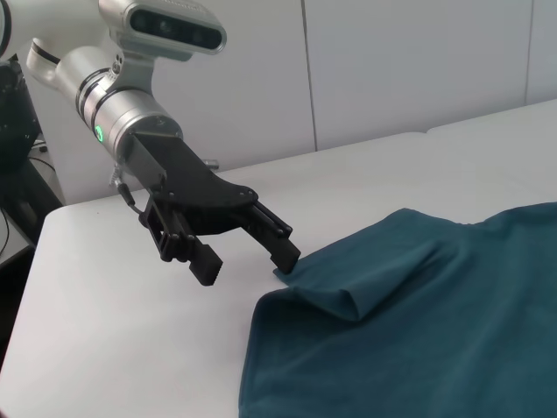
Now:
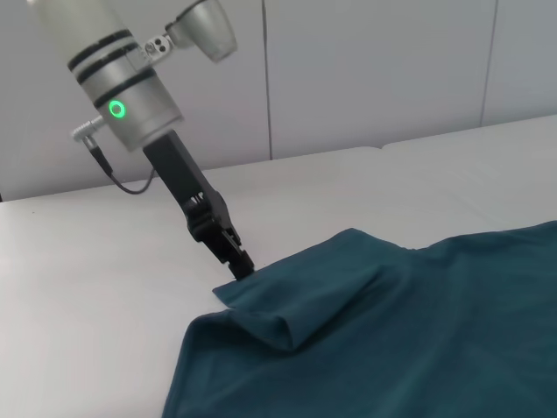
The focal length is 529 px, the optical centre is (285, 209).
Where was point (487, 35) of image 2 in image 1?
[526, 13]
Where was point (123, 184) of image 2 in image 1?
hidden
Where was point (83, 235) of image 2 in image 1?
[145, 230]
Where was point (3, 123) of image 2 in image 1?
[64, 130]
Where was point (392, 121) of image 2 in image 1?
[434, 105]
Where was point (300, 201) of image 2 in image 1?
[349, 187]
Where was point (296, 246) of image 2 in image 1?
[350, 228]
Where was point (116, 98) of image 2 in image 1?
moved
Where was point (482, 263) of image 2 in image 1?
[540, 233]
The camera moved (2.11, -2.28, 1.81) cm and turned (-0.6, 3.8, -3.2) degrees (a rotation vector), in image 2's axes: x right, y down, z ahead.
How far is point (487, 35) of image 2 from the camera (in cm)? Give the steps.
In image 1: (526, 13)
Lens distortion: small
Without the rotation = (526, 13) rotated by (0.6, -3.8, 3.2) degrees = (496, 25)
Shift in y = 25 - 35 = -10 px
Pixels from centre = 25 - 209 = -184 px
Depth = (focal length × move down - pixels from centre × move ahead) / shift = (529 × (-2.28) - (-184) × 1.81) / (-10) = (-1206.12 - (-333.04)) / (-10) = -873.08 / (-10) = 87.3 cm
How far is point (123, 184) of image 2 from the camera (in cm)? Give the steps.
In image 1: hidden, so can't triangulate
Depth by eye ≈ 78.7 cm
